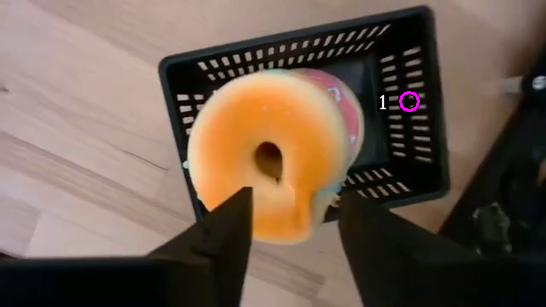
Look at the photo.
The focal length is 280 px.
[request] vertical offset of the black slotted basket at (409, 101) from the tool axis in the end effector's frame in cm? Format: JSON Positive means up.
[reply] {"up_cm": 2.3}
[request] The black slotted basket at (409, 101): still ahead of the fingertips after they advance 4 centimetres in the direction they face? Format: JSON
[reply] {"result": true}
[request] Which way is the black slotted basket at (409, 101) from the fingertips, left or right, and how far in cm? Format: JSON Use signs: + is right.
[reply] {"right_cm": 7.9}
